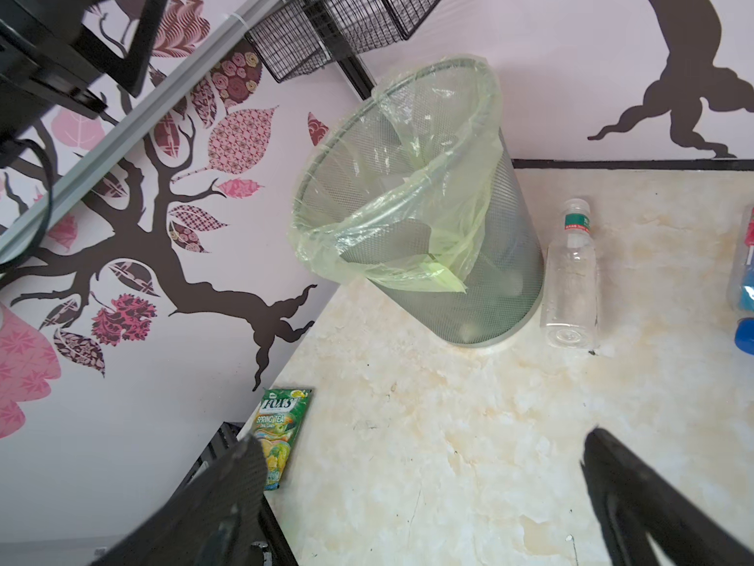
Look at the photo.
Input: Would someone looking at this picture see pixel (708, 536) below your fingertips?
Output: yes
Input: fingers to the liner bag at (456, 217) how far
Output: 8.3in
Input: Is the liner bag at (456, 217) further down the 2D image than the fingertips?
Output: no
